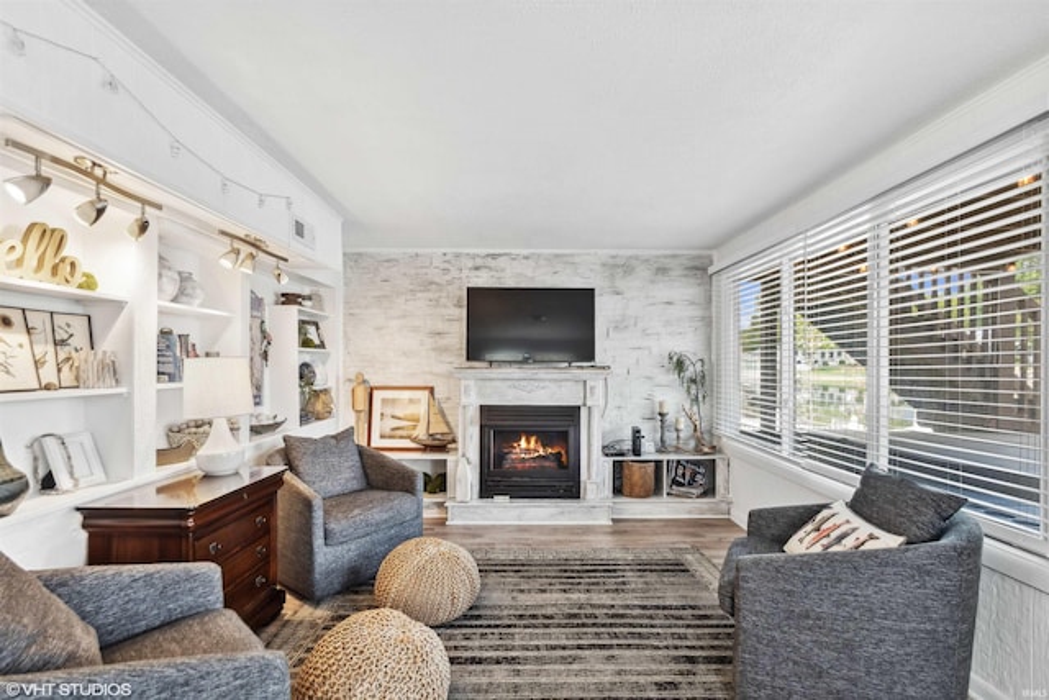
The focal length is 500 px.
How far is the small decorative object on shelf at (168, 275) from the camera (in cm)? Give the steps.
Edge pixels: (166, 257), (166, 301)
Real size ≈ 22.9 cm
Size in the image = 301 - 257 = 44 px
Distance = focal length · real size / size in the image = 500 · 22.9 / 44 = 260.2 cm
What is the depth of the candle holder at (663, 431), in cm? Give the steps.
Edge pixels: (663, 411), (663, 452)
Real size ≈ 37.6 cm
Size in the image = 452 - 411 = 41 px
Distance = focal length · real size / size in the image = 500 · 37.6 / 41 = 458.5 cm
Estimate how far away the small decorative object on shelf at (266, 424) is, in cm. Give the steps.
Edge pixels: (250, 422), (285, 422)
Real size ≈ 23.3 cm
Size in the image = 285 - 250 = 35 px
Distance = focal length · real size / size in the image = 500 · 23.3 / 35 = 332.9 cm
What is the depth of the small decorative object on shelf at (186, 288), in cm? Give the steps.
Edge pixels: (188, 271), (188, 305)
Real size ≈ 18.5 cm
Size in the image = 305 - 271 = 34 px
Distance = focal length · real size / size in the image = 500 · 18.5 / 34 = 272.1 cm
